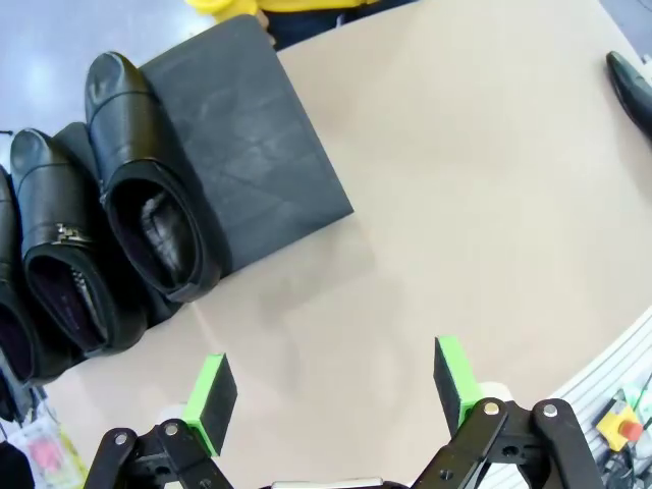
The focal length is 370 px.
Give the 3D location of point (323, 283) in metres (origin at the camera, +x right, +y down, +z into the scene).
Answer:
(-0.005, 0.038, 0.429)

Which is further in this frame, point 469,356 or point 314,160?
point 469,356

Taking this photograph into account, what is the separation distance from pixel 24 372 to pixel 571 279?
0.668 m

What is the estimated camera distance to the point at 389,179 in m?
0.431

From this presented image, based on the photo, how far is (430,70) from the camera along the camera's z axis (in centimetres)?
43.4

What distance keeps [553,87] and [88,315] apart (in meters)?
0.643

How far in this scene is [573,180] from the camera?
1.358ft

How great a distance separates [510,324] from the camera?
41.1 centimetres

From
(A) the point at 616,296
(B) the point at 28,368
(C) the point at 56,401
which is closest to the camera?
(B) the point at 28,368

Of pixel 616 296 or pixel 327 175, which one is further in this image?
pixel 616 296

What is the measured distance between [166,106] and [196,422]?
331 millimetres

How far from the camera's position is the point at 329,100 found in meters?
0.441

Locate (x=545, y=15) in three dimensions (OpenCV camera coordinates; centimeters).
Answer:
(34.4, -37.2, 42.7)

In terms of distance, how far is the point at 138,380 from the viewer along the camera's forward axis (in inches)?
17.31

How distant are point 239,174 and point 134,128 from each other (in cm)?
11.4

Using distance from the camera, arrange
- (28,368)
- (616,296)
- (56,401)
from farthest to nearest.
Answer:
(56,401)
(616,296)
(28,368)

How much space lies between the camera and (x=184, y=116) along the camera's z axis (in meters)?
0.342

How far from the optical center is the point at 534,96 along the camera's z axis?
423 mm

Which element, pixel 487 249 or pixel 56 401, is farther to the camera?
pixel 56 401

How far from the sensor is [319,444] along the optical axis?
419mm

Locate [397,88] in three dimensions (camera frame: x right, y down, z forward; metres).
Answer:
(0.089, -0.207, 0.436)

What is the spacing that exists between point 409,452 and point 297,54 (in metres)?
0.537

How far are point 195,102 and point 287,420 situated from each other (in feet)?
1.245
